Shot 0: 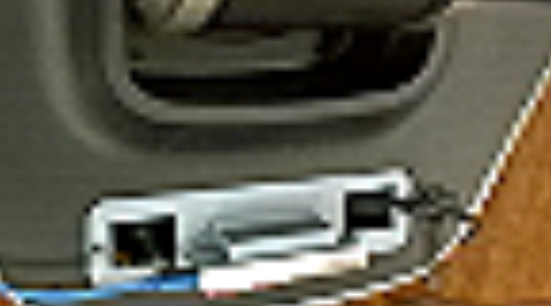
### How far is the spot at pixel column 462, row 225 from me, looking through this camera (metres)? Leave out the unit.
0.532

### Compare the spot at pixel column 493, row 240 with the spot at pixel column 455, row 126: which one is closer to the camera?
spot at pixel column 455, row 126

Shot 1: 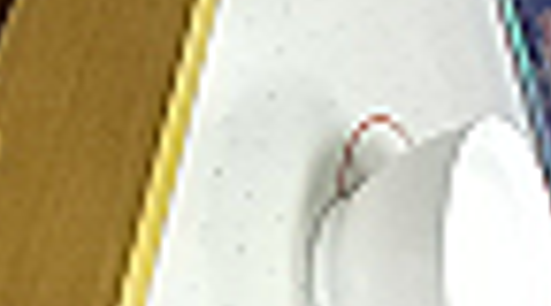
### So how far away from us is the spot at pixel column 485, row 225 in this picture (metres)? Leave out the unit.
0.382

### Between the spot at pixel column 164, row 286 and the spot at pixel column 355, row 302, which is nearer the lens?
spot at pixel column 164, row 286

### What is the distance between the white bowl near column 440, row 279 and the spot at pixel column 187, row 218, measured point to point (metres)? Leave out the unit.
0.098

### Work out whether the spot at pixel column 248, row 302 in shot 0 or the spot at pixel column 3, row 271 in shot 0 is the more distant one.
spot at pixel column 248, row 302 in shot 0

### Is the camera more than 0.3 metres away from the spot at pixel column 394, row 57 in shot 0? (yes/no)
yes

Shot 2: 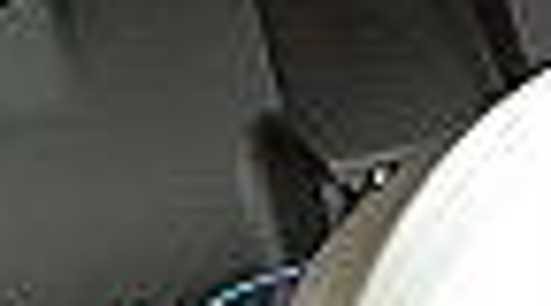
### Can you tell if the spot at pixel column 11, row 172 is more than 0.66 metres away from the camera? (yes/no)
no

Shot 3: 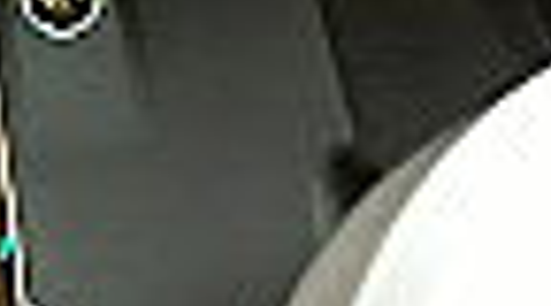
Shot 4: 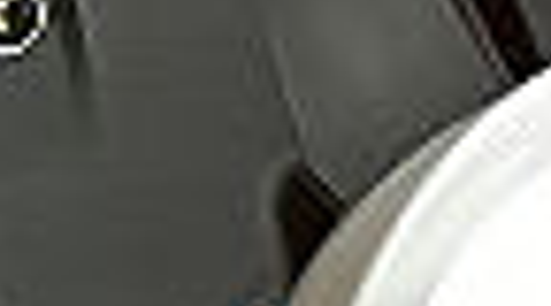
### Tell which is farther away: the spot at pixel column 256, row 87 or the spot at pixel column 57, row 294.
spot at pixel column 256, row 87

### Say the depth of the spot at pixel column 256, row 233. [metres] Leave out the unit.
0.453

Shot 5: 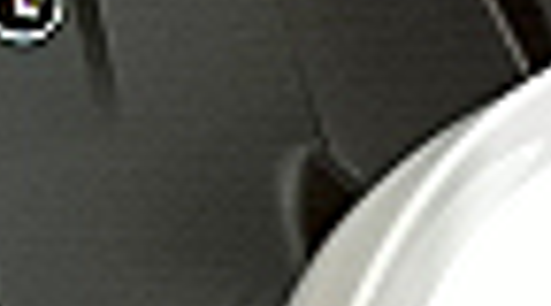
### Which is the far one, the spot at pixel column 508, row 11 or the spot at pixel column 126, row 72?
spot at pixel column 508, row 11

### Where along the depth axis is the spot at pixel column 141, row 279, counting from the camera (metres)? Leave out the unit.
0.425

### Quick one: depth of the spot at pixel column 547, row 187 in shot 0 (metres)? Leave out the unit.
1.113

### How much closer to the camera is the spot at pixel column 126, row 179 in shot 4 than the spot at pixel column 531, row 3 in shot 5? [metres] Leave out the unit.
0.134

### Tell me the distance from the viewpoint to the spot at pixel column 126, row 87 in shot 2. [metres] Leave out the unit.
0.435

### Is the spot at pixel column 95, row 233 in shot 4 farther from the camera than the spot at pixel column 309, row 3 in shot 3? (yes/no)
no

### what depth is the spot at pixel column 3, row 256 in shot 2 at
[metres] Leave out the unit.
0.384

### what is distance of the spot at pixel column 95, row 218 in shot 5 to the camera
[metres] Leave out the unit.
0.427

